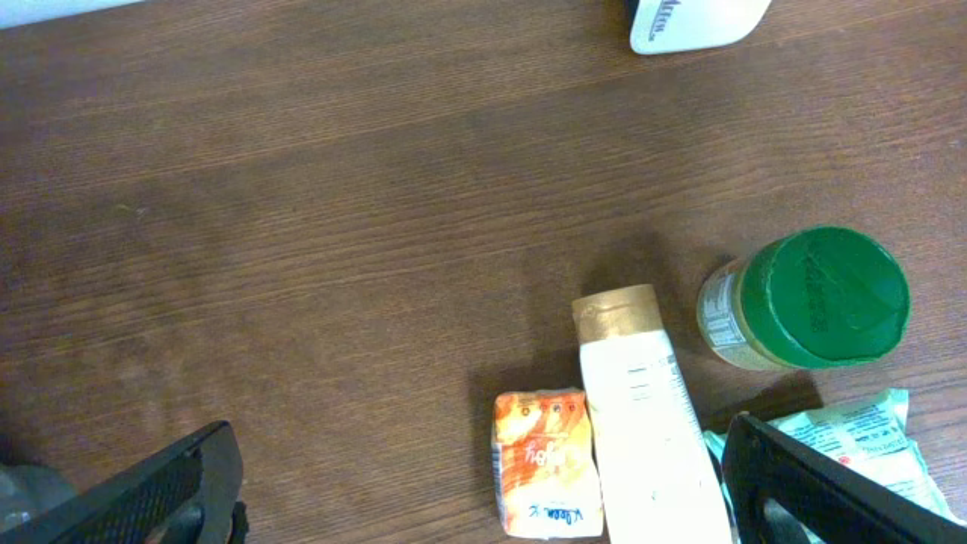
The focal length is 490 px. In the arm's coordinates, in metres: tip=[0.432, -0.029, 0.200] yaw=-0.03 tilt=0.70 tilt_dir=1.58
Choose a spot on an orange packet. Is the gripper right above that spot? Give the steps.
Orange packet: pixel (546, 473)
Where the gripper would land: (493, 415)
Error right in the picture ≈ 0.029 m
Error up in the picture ≈ -0.029 m
Picture right, in the arm's axes = (cos(yaw), sin(yaw)) = (cos(-0.03), sin(-0.03)) = (1.000, -0.030)
Picture up, in the arm's axes = (-sin(yaw), cos(yaw)) = (0.030, 1.000)
Move = error right × picture right + error up × picture up = 0.029 × (1.000, -0.030) + (-0.029) × (0.030, 1.000) = (0.028, -0.030) m
New position = tip + move = (0.432, -0.029) + (0.028, -0.030) = (0.460, -0.059) m
Distance to move = √(0.028² + (-0.030)²) = 0.041 m
Lined up (within 0.02 m)? 0.041 ≥ 0.02, so no
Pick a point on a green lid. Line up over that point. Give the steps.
Green lid: pixel (824, 295)
Where the gripper would land: (493, 415)
Error right in the picture ≈ 0.154 m
Error up in the picture ≈ 0.058 m
Picture right, in the arm's axes = (cos(yaw), sin(yaw)) = (cos(-0.03), sin(-0.03)) = (1.000, -0.030)
Picture up, in the arm's axes = (-sin(yaw), cos(yaw)) = (0.030, 1.000)
Move = error right × picture right + error up × picture up = 0.154 × (1.000, -0.030) + 0.058 × (0.030, 1.000) = (0.156, 0.053) m
New position = tip + move = (0.432, -0.029) + (0.156, 0.053) = (0.588, 0.024) m
Distance to move = √(0.156² + 0.053²) = 0.165 m
Lined up to begin with (within 0.02 m)? 0.165 ≥ 0.02, so no
